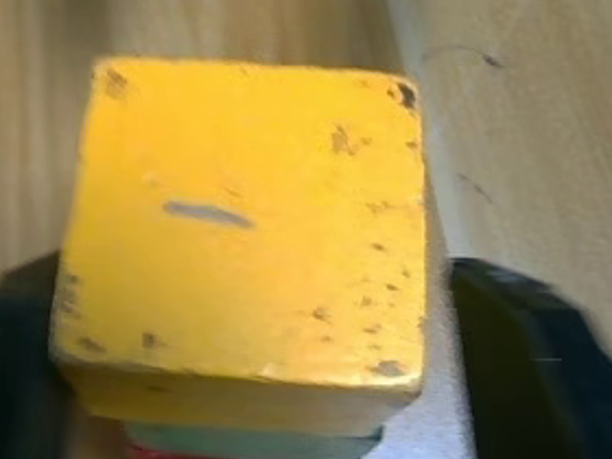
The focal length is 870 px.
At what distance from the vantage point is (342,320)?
9.5 cm

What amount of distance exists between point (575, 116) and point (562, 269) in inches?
1.81

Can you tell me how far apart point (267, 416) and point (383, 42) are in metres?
0.168

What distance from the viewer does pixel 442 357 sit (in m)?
0.215

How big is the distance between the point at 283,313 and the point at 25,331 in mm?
28

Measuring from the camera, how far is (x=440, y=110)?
0.796 ft

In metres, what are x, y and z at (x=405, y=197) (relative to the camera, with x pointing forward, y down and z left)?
(0.103, -0.004, -0.011)

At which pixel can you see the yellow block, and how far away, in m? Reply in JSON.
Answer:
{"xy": [243, 221], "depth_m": 0.097}

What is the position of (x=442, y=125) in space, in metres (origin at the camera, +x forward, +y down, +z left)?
(0.240, -0.028, -0.037)

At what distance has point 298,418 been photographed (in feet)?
0.335

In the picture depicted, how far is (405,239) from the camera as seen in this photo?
0.331 feet

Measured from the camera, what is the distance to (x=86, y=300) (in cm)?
9.1

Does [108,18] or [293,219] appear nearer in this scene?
[293,219]

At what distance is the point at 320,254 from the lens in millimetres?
98

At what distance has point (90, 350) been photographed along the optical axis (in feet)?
0.293

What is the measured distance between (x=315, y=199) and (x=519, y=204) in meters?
0.144

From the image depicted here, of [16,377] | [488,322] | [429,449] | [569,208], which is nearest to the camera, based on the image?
[16,377]

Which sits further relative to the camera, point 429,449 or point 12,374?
point 429,449
